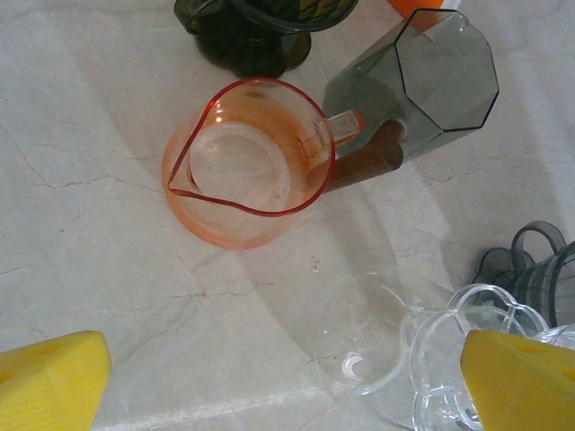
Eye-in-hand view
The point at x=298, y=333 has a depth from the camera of 10.5 inches.
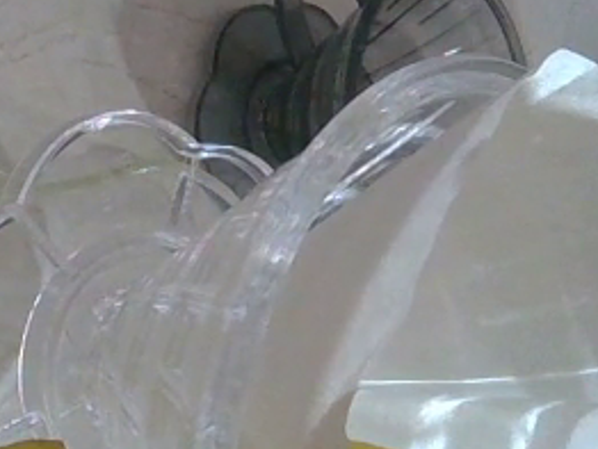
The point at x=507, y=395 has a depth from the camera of 6.3 inches.
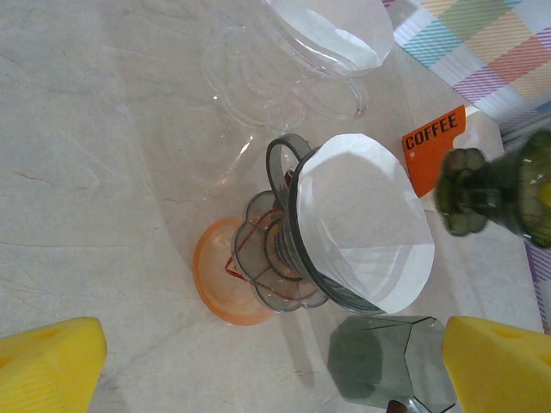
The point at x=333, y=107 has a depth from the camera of 19.5 inches.
